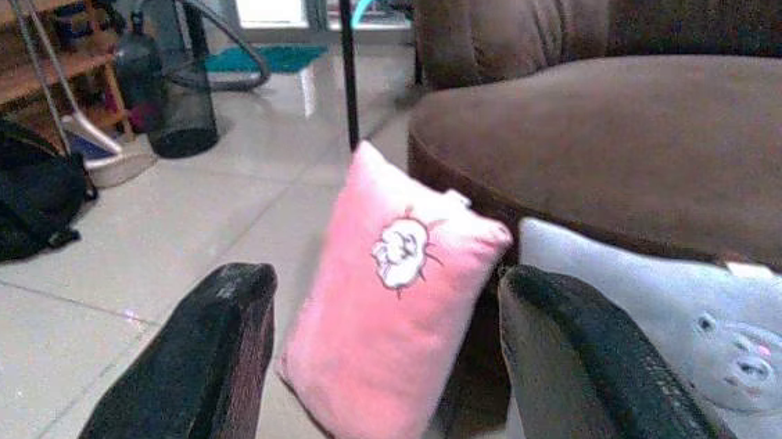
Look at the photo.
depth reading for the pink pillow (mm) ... 620
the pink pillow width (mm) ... 201
